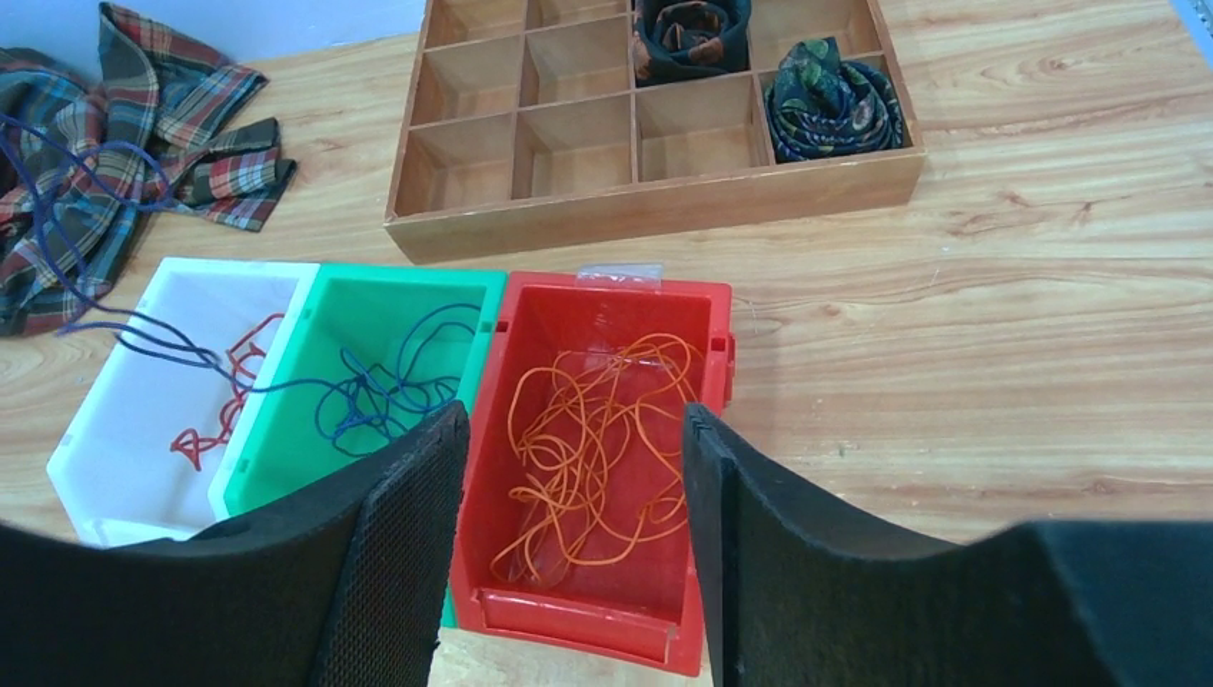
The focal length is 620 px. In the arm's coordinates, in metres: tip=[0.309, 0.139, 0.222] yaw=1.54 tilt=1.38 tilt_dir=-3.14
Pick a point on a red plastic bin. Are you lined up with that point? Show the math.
Red plastic bin: pixel (621, 611)
Spot straight below the gripper: (666, 562)
Offset right in the image ≈ -0.018 m
Offset up in the image ≈ -0.027 m
Image right, in the arm's axes = (cos(yaw), sin(yaw)) = (cos(1.54), sin(1.54)) = (0.031, 1.000)
Image up, in the arm's axes = (-sin(yaw), cos(yaw)) = (-1.000, 0.031)
Move = offset right * image right + offset up * image up = -0.018 * (0.031, 1.000) + (-0.027) * (-1.000, 0.031) = (0.026, -0.019) m
Goal = tip + move = (0.309, 0.139) + (0.026, -0.019) = (0.335, 0.120) m
Distance to move = sqrt(0.026^2 + (-0.019)^2) = 0.032 m
Lined up (within 0.02 m)? 0.032 >= 0.02, so no
